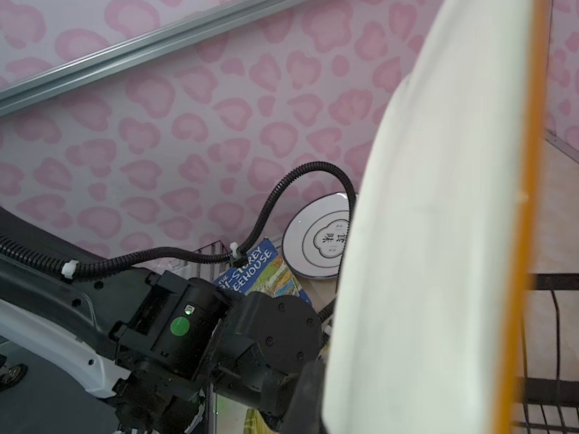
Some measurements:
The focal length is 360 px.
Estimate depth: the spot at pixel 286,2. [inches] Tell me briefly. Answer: Looks like 20.4in.
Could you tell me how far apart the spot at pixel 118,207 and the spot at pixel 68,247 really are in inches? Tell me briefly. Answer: Roughly 17.1in in a straight line.
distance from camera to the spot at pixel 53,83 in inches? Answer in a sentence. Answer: That's 22.7in.
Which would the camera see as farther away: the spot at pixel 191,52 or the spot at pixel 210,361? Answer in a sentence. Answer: The more distant is the spot at pixel 191,52.
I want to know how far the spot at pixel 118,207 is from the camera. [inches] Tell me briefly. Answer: 29.6in or so.
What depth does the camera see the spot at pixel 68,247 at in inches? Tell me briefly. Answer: 13.4in.
